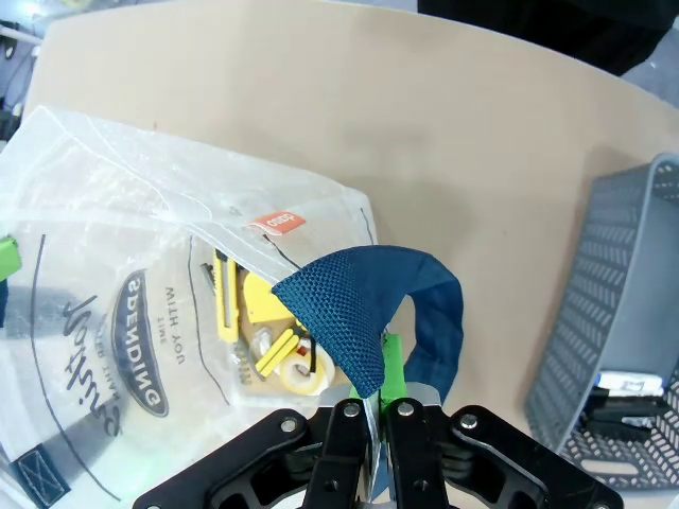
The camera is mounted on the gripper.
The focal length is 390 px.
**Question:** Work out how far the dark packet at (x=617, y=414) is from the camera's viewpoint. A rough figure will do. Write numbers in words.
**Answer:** thirty-two centimetres

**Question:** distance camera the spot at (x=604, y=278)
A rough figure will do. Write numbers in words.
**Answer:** twenty-six centimetres

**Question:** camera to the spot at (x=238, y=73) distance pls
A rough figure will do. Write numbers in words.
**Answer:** forty-three centimetres

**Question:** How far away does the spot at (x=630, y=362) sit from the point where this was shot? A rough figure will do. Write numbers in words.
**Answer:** thirty-three centimetres

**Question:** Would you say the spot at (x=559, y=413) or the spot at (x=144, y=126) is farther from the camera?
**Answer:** the spot at (x=144, y=126)

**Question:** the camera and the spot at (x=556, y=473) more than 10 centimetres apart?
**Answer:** nope

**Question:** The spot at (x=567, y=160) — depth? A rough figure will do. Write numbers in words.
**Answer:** thirty-four centimetres

